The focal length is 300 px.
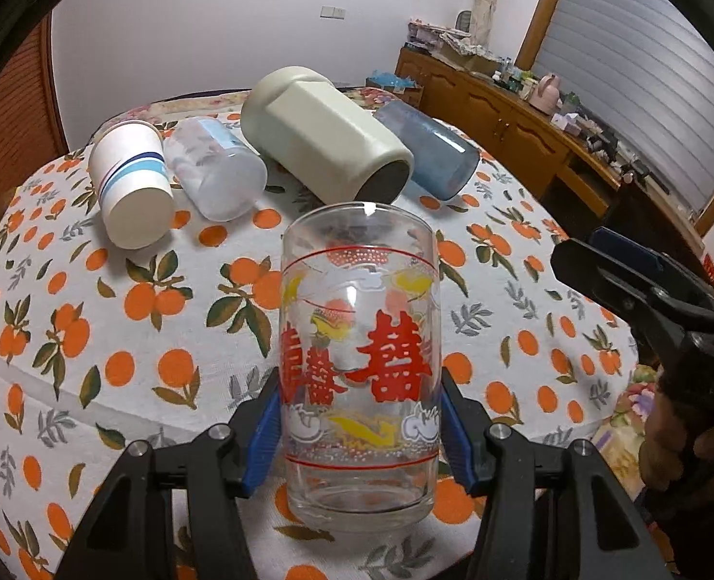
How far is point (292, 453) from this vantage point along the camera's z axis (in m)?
0.079

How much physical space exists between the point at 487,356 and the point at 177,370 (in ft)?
0.598

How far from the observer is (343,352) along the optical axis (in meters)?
0.079

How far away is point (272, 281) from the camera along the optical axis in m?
0.174

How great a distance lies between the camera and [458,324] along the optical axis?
7.27 inches

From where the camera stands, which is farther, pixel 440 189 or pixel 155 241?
pixel 440 189

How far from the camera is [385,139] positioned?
174mm

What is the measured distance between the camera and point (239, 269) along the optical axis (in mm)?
174

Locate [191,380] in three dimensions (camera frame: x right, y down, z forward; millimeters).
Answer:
(-83, 45, 128)

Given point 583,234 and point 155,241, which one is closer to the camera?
point 155,241

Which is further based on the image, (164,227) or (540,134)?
(540,134)

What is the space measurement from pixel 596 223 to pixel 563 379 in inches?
47.80

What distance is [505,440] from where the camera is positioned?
0.068m

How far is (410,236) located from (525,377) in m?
0.144

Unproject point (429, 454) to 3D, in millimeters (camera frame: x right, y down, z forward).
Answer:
(22, 49, 77)

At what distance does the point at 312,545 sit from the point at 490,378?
138 mm

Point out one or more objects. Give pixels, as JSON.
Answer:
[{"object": "clear glass cup", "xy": [358, 358]}]

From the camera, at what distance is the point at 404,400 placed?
76 millimetres
